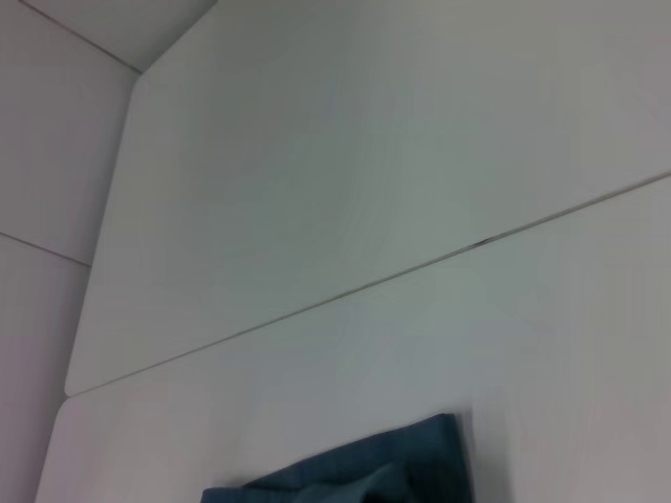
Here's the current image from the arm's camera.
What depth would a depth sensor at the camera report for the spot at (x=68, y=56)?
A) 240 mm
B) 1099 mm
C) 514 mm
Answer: B
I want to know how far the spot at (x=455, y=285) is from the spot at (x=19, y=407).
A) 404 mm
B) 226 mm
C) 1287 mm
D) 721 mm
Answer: D
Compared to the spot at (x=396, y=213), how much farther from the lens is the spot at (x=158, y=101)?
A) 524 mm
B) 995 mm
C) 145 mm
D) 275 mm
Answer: A
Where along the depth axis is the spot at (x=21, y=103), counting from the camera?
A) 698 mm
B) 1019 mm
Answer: B
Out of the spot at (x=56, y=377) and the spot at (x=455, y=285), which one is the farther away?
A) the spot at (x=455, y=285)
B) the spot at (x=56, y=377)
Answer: B
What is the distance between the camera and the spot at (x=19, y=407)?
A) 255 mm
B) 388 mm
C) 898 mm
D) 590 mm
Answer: C
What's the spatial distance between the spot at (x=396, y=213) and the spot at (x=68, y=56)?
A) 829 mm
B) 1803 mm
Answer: A
